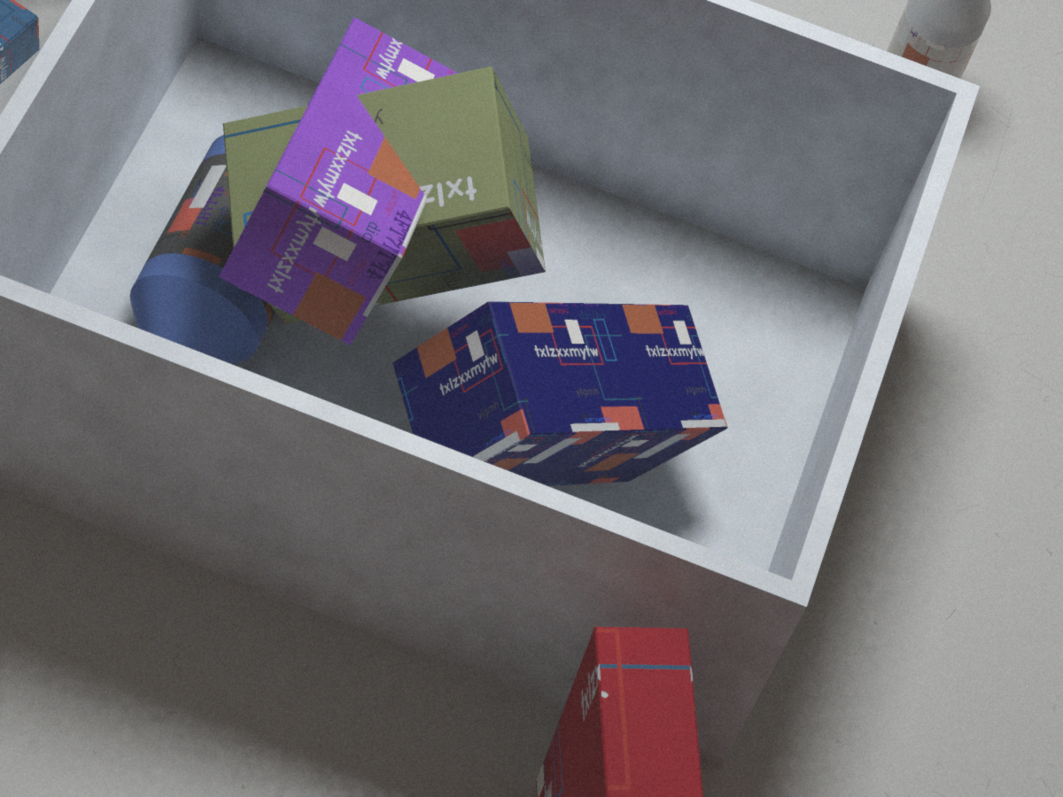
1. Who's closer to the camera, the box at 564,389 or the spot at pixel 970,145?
the box at 564,389
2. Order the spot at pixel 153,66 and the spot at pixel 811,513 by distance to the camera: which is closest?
the spot at pixel 811,513
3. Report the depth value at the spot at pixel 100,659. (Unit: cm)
114.5 centimetres
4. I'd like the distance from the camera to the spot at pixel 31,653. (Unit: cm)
114.2 centimetres
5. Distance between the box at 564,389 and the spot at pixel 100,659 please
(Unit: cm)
24.8 centimetres
